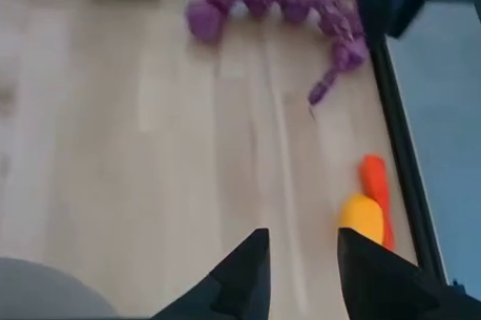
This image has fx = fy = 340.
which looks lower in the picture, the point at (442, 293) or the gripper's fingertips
the point at (442, 293)
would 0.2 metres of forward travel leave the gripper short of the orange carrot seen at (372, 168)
yes
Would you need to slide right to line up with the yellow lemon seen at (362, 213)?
yes
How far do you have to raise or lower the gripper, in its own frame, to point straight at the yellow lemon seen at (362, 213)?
down 0.110 metres
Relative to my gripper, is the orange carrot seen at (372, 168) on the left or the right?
right
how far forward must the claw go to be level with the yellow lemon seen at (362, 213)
0.260 metres
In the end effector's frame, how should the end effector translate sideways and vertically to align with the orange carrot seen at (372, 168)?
right 0.114 metres / down 0.071 metres
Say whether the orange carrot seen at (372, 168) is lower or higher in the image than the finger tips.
higher
